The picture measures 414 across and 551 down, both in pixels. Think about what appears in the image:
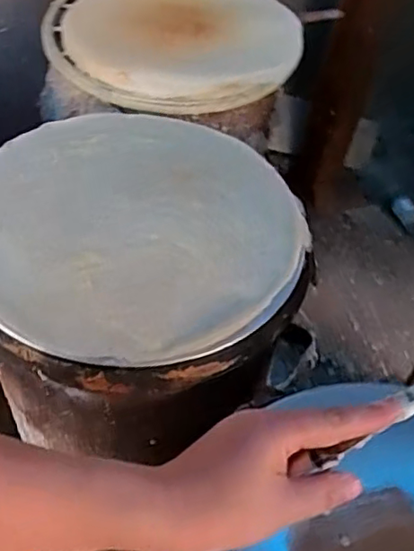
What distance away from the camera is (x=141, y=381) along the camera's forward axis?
20.00 inches

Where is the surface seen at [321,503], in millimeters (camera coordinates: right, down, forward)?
(61, 123, 338)

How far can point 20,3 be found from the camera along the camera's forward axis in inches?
40.58

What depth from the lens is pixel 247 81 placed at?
2.641ft

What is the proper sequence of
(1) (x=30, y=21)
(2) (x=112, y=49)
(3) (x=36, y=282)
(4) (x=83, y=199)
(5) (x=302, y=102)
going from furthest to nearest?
(5) (x=302, y=102) → (1) (x=30, y=21) → (2) (x=112, y=49) → (4) (x=83, y=199) → (3) (x=36, y=282)

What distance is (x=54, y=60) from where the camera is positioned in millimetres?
838

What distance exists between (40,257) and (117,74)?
349 millimetres

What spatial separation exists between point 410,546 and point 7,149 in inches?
21.54

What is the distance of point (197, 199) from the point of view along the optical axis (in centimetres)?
62.9

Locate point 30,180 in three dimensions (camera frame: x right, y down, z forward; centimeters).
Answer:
(-19.8, -10.6, 62.2)

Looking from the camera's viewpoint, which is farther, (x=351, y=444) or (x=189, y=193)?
(x=189, y=193)

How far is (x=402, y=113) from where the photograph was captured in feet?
6.381

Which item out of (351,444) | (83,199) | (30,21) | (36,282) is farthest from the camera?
(30,21)

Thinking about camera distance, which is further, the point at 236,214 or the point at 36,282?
the point at 236,214

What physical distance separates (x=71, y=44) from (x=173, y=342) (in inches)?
21.20

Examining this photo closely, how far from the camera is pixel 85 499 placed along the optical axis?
31.4 centimetres

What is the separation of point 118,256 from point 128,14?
0.490 metres

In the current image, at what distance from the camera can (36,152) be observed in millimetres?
656

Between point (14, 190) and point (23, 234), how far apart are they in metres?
0.066

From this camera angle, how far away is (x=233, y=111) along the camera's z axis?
32.74 inches

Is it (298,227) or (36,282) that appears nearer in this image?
(36,282)

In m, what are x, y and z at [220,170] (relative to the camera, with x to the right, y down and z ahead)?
(0.015, -0.124, 0.668)

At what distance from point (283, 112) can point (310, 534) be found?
1383 millimetres
